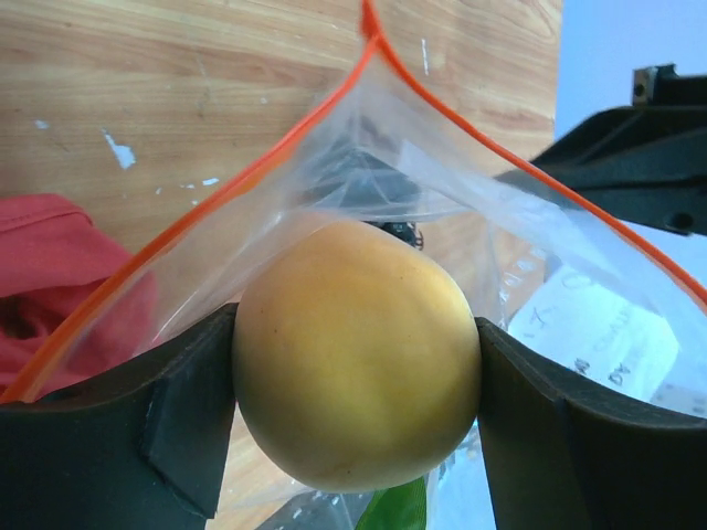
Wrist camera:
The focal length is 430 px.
1. At what distance from the camera does the point at [104, 97] appear, in m?
0.167 m
2. Is the distance from the camera to the point at [99, 276] smaller than the distance from the camera to the point at [401, 432]? Write 1 for yes and 0 for no.
0
3. From the viewpoint of this shot, is the point at [265, 149] under 0.1 m away? Write 1 for yes and 0 for no.
0
4. Give me the range from the camera to the point at [56, 103]. Report lengths in m.
0.156 m
5. Which of the point at [366, 347] and the point at [35, 342] is the camera farther from?
The point at [35, 342]
6. Compute the norm of the vector from the point at [104, 97] to the point at [99, 276]. Report lengths in m.
0.074 m
